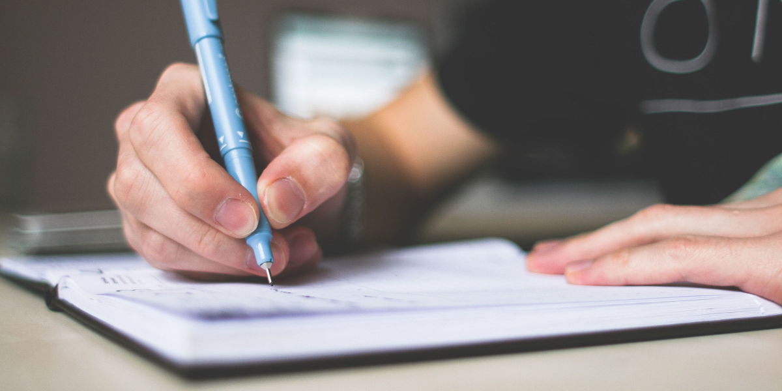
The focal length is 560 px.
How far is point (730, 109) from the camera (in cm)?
28.4
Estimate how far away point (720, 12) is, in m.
0.29
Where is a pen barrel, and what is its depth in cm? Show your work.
Position in the image: (229, 121)
Edge pixels: (204, 38), (270, 255)
Span in the image = √((270 - 204)² + (255 - 38)²) = 227 px
Real span ≈ 8.5 cm
Depth = focal length · real span / span in the image = 560 · 8.5 / 227 = 21.0 cm
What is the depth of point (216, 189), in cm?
18.6
